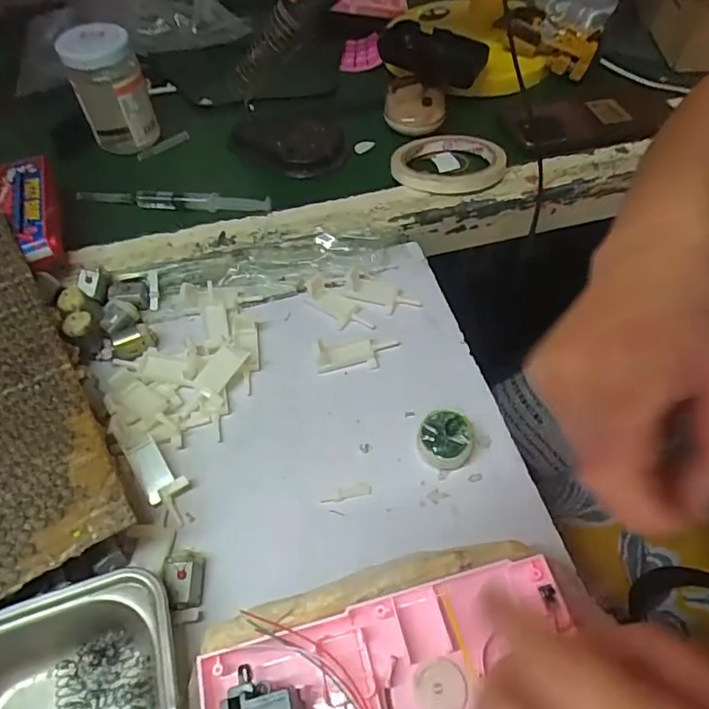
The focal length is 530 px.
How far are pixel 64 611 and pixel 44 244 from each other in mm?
244

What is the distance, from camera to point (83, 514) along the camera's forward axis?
259 mm

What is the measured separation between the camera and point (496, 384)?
97.1cm

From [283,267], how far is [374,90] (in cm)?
28.0

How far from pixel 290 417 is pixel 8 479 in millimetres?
156

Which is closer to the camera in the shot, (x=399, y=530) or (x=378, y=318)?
(x=399, y=530)

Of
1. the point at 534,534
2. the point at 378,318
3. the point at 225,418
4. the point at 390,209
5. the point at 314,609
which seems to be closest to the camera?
the point at 314,609

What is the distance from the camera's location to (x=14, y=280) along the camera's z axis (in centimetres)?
34.7

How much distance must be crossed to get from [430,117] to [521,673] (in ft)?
1.574

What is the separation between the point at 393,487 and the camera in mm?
314

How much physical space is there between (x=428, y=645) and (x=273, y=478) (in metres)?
0.129

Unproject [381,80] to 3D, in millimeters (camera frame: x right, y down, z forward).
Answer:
(29, -296, 569)

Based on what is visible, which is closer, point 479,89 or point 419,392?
point 419,392

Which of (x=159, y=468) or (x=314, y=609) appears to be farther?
(x=159, y=468)

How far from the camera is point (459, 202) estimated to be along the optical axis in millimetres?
444

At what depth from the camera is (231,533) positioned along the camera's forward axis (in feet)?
0.990

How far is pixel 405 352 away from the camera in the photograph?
14.56 inches

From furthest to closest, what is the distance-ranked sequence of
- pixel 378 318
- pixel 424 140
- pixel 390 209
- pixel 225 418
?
1. pixel 424 140
2. pixel 390 209
3. pixel 378 318
4. pixel 225 418

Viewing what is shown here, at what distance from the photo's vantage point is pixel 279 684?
23.4 cm

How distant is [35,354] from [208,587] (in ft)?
0.557

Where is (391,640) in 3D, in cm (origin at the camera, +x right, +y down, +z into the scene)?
(1.7, 13.1, 24.2)

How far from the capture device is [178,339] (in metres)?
0.383

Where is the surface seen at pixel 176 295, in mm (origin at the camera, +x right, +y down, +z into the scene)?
(-137, -45, 405)
